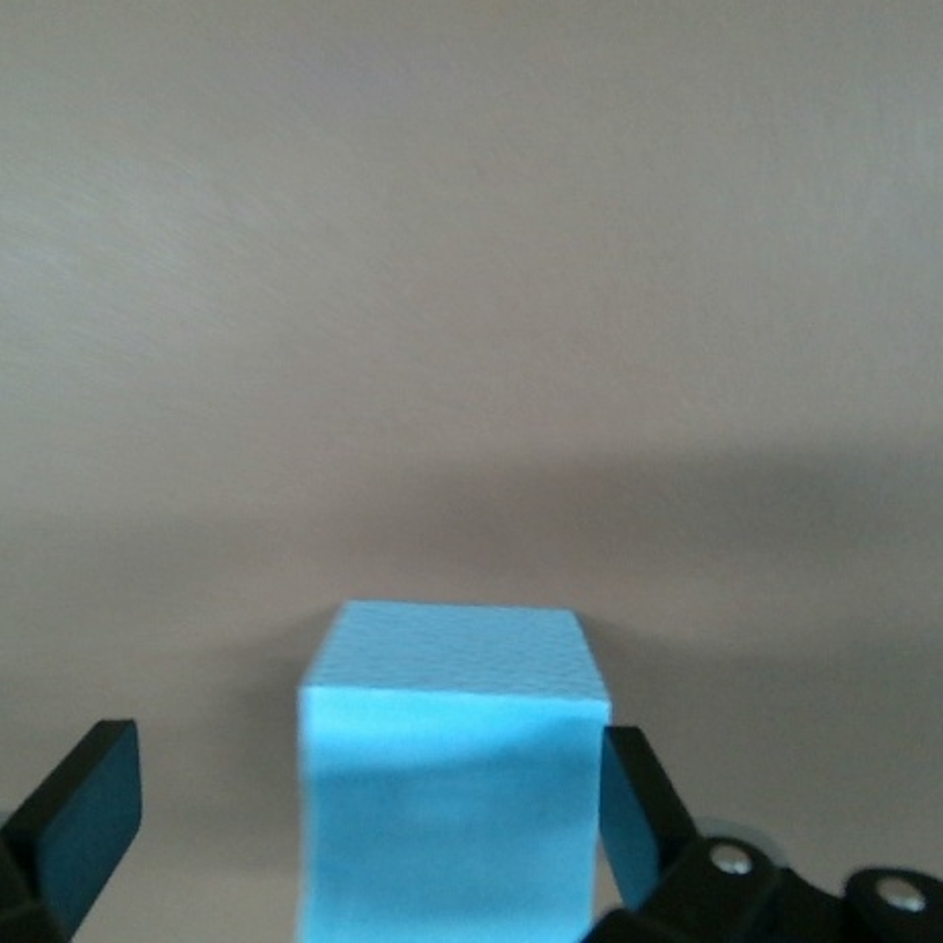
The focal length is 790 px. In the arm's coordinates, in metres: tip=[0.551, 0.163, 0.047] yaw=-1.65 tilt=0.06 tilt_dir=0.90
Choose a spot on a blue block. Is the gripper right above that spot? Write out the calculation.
Blue block: at (454, 719)
Spot straight below the gripper: (377, 743)
Gap right in the image ≈ 0.016 m
Gap up in the image ≈ 0.010 m
Image right, in the arm's axes = (cos(yaw), sin(yaw)) = (cos(-1.65), sin(-1.65)) = (-0.079, -0.997)
Image up, in the arm's axes = (-sin(yaw), cos(yaw)) = (0.997, -0.079)
Move = gap right · image right + gap up · image up = 0.016 · (-0.079, -0.997) + 0.010 · (0.997, -0.079) = (0.009, -0.017) m
New position = tip + move = (0.551, 0.163) + (0.009, -0.017) = (0.560, 0.146) m
Distance to move = √(0.009² + (-0.017)²) = 0.019 m
Lined up (within 0.02 m)? 0.019 < 0.02, so yes
